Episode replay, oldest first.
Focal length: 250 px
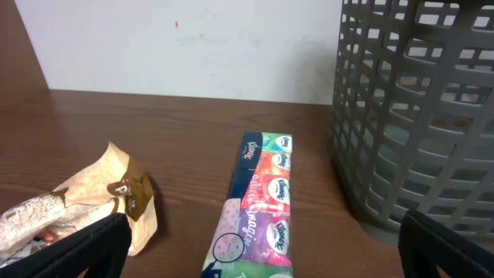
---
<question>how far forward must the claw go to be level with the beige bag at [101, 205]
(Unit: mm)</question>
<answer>144 mm</answer>
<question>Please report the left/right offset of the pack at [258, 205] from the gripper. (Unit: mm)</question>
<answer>right by 10 mm</answer>
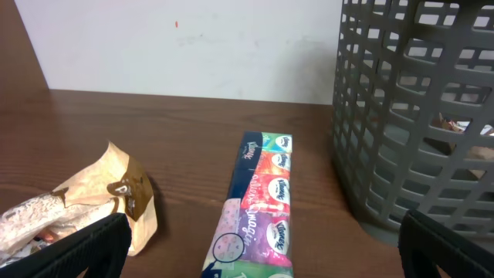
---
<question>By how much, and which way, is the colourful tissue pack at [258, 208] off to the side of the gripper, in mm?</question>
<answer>right by 10 mm</answer>
